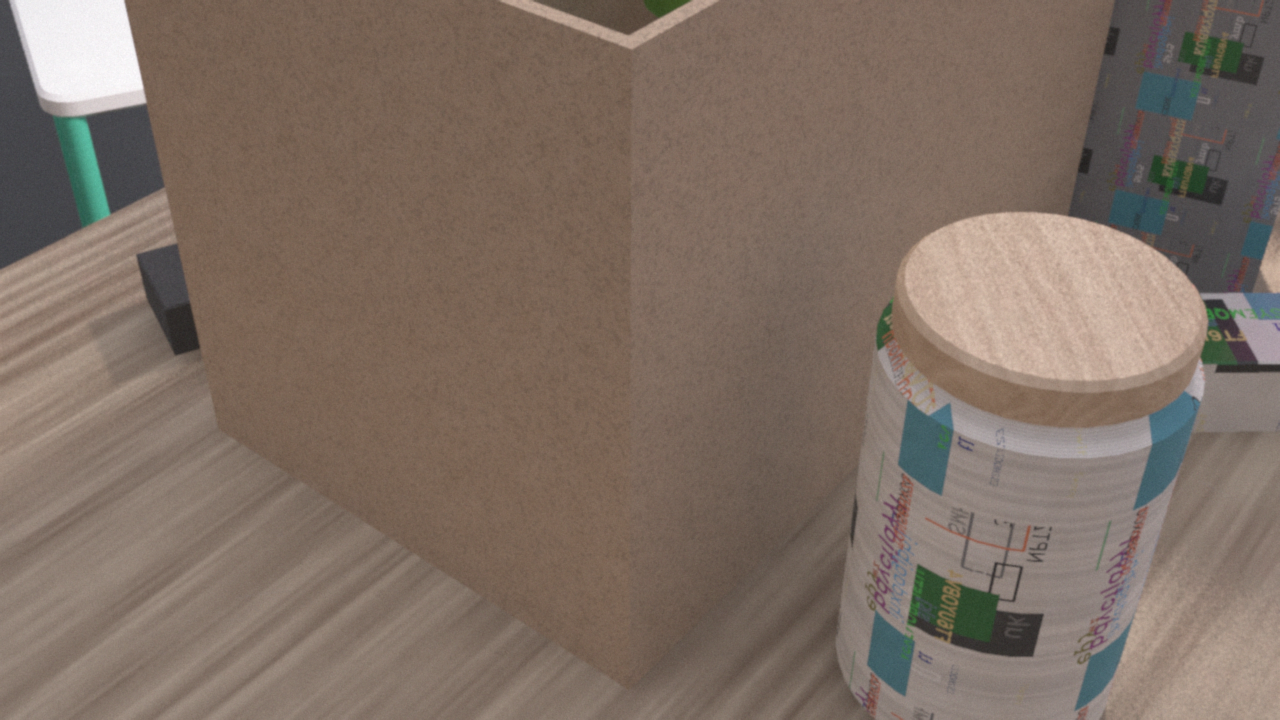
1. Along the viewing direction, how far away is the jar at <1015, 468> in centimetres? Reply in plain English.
I'd estimate 37 cm.
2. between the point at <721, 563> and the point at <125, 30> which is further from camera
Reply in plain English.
The point at <125, 30>.
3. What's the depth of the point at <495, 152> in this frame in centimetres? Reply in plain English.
38 cm, roughly.
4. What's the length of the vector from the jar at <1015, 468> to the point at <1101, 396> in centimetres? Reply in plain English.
3 cm
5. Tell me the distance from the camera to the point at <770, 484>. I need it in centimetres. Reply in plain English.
Looks like 49 cm.
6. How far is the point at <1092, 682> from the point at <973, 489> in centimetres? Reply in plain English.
It comes to 9 cm.
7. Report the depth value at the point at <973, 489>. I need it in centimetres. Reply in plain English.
It's roughly 38 cm from the lens.
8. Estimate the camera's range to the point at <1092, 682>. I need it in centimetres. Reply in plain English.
Looks like 43 cm.
